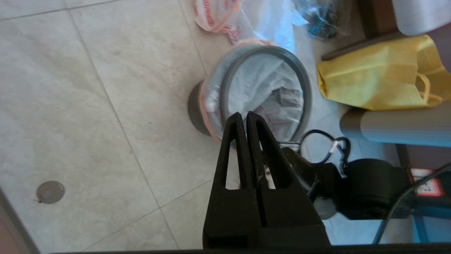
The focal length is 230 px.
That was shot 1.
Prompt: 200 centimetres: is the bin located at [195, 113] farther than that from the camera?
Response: No

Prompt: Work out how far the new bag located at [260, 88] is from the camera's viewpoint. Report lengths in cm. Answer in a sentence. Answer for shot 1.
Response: I'd estimate 57.2 centimetres.

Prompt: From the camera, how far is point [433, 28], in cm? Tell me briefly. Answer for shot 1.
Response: About 59.7 centimetres from the camera.

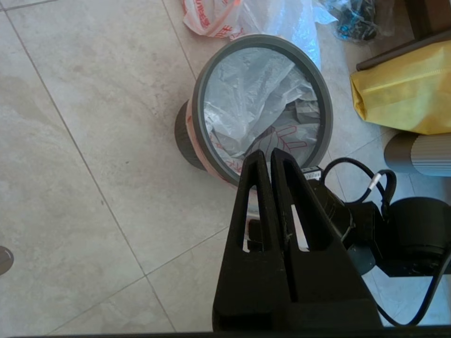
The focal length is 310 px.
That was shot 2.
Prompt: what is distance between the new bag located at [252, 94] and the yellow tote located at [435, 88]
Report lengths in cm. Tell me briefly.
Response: ~53.5 centimetres

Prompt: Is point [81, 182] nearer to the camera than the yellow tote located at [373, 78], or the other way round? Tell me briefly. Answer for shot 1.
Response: Should be point [81, 182].

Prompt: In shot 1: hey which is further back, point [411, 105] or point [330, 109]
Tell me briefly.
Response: point [330, 109]

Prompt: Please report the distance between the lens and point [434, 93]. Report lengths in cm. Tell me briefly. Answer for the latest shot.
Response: 74.7 centimetres, roughly.

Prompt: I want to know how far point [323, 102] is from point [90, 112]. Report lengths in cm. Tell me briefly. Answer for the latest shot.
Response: Around 48.7 centimetres, point to point.

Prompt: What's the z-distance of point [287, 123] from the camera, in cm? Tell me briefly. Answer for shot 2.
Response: Approximately 57.4 centimetres.

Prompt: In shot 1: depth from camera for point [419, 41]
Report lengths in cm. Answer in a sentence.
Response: It's about 63.6 centimetres away.

